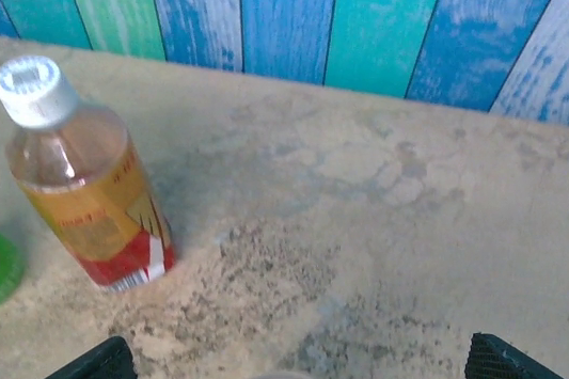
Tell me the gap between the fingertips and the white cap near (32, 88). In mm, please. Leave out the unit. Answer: 176
